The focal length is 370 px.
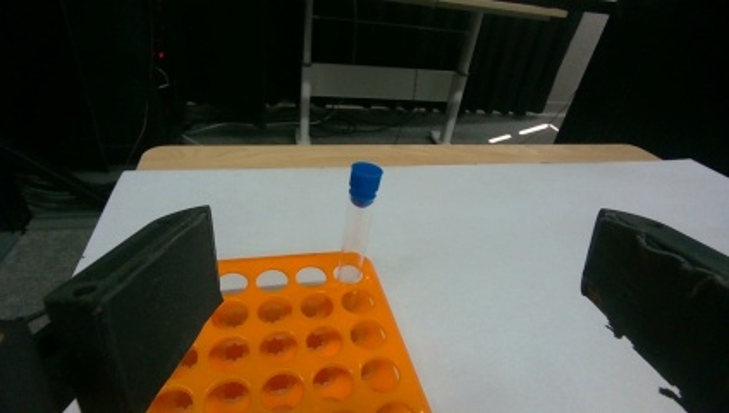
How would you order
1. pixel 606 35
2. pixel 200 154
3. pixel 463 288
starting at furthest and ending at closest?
pixel 606 35 → pixel 200 154 → pixel 463 288

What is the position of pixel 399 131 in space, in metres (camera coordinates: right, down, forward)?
(0.198, -0.426, 2.108)

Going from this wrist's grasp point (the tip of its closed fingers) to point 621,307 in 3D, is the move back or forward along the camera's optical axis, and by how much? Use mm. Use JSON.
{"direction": "back", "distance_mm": 36}

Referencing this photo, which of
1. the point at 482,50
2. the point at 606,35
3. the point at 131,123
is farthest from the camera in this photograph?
the point at 482,50

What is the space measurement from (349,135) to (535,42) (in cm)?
132.7

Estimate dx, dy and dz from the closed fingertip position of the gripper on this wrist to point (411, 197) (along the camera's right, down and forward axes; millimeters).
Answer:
(40, -18, 284)

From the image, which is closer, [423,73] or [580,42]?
[423,73]

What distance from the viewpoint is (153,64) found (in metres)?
1.220

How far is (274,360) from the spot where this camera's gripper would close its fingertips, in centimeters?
10.4

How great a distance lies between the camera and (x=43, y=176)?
1128 mm

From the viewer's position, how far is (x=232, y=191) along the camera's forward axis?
0.363 m

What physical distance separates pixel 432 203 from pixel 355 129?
67.07 inches

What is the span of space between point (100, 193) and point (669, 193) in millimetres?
1481

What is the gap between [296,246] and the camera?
31.1cm

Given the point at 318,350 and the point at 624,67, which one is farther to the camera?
the point at 624,67

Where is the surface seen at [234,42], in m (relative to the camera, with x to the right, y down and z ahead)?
(-0.540, -0.686, 1.544)

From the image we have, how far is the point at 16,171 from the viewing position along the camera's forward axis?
1123 millimetres

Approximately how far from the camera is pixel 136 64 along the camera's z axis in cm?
115.4

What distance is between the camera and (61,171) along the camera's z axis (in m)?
1.164

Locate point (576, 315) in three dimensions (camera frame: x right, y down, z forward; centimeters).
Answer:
(16.4, 8.4, 28.7)

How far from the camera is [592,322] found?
0.283m

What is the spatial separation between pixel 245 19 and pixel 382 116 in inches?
39.48

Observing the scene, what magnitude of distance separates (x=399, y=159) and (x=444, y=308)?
271 mm

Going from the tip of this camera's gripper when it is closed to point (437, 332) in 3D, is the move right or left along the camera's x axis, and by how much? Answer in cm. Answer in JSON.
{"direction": "right", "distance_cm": 4.1}

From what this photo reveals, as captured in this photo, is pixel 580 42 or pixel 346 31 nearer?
pixel 346 31

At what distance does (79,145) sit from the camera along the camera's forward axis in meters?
1.167

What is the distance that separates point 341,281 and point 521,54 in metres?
2.506
